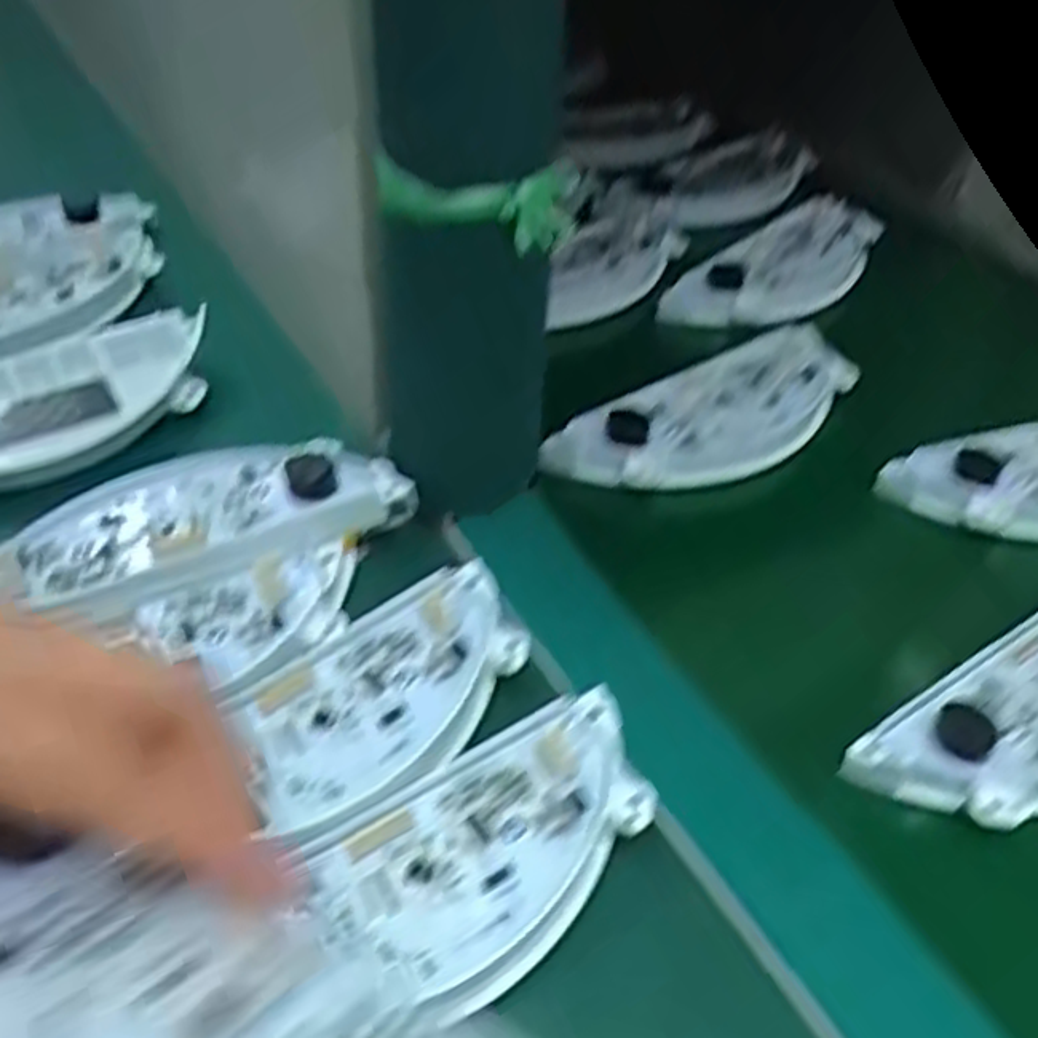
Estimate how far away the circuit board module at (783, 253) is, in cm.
65.5
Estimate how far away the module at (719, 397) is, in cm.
52.5
